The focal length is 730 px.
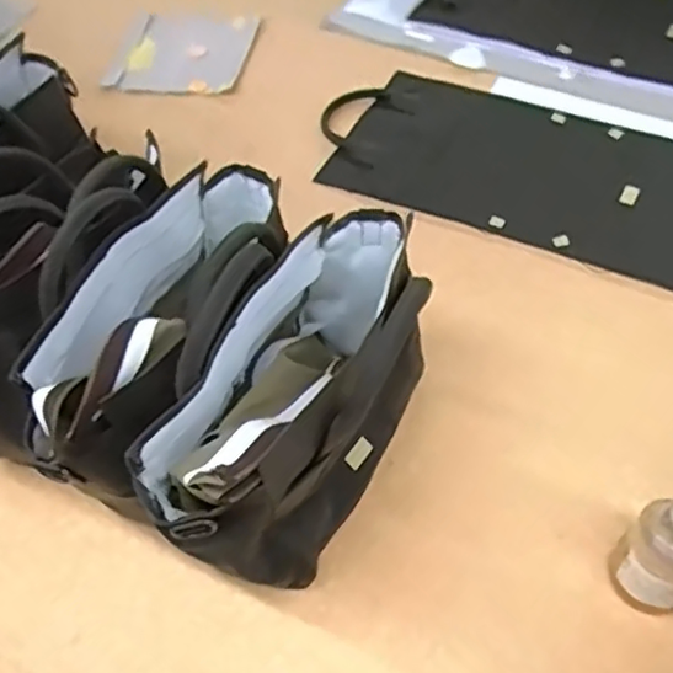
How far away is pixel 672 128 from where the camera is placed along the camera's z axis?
86.3 centimetres

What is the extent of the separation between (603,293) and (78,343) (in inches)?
19.55

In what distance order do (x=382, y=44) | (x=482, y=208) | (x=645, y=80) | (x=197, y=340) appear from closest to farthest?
(x=197, y=340), (x=482, y=208), (x=645, y=80), (x=382, y=44)

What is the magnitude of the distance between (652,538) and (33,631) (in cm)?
48.1

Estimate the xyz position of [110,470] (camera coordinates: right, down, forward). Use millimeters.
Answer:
(-158, 94, 521)

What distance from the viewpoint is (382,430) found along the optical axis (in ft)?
2.158

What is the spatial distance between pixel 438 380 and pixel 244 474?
0.282 meters

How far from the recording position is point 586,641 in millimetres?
541

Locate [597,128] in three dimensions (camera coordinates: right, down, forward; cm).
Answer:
(31.6, -25.1, 88.8)

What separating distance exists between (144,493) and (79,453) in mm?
63

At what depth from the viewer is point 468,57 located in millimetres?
986

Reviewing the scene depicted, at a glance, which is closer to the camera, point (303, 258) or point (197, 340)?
point (197, 340)

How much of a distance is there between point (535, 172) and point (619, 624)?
0.505 metres

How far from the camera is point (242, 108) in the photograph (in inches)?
38.26

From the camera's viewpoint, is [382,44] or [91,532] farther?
[382,44]

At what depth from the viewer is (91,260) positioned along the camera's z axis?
0.552 metres

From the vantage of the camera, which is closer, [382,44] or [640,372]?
[640,372]

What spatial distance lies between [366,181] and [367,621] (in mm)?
511

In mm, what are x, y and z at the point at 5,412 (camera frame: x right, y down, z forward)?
(-262, 61, 600)

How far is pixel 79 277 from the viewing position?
544 millimetres

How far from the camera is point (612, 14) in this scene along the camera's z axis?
3.280 ft

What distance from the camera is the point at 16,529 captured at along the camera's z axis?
0.650 meters

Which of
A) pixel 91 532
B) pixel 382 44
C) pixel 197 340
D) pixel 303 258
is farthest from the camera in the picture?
pixel 382 44
